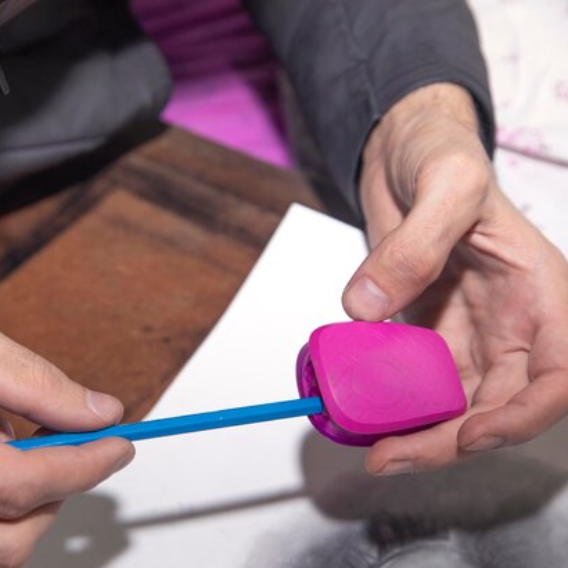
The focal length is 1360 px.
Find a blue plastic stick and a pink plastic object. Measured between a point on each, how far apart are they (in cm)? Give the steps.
Blue plastic stick: pixel (182, 423), depth ≈ 44.9 cm
Pink plastic object: pixel (378, 380), depth ≈ 46.6 cm
Gap across the image ≈ 6.9 cm
Depth gap = 46.6 - 44.9 = 1.7 cm
Straight-line distance = sqrt(gap across the image^2 + depth gap^2) = sqrt(6.9^2 + 1.7^2) = 7.1 cm
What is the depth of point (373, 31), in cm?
59.7
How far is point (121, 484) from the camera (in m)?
0.52
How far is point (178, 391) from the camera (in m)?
0.54
